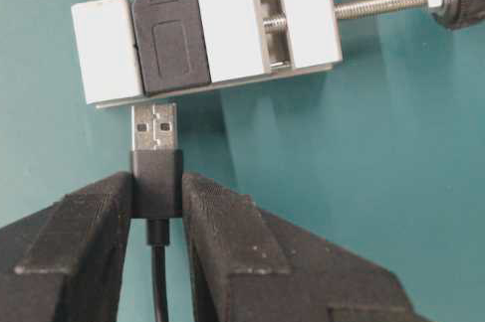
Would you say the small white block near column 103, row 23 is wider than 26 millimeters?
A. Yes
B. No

B.

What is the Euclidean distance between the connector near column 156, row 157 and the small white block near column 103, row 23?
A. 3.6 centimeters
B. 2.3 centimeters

A.

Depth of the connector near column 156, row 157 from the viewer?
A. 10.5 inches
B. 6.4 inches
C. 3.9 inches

B.

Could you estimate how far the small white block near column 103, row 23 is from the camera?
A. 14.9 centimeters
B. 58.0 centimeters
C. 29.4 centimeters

A.

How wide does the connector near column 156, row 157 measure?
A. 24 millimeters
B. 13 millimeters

B.

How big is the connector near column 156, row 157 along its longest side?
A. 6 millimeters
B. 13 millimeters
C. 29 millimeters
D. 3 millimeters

C.

